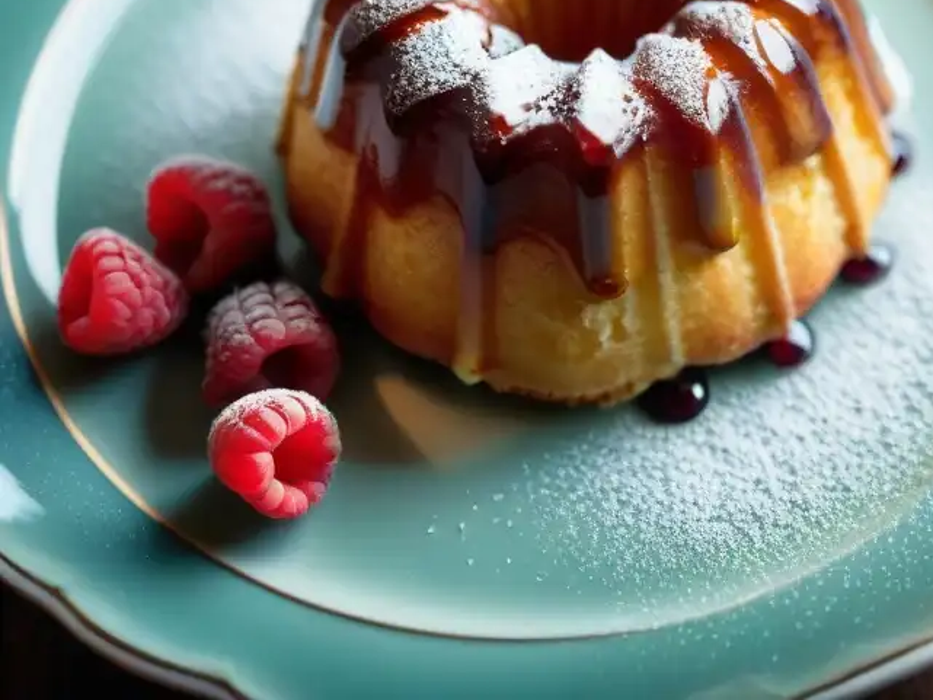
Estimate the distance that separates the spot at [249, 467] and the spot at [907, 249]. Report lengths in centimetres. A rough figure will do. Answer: 12
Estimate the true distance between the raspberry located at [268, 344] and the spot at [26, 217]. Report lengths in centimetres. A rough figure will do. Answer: 5
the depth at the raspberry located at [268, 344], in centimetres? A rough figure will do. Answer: 39
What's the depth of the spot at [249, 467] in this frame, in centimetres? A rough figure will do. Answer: 37
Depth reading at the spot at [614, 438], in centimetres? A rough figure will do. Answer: 40
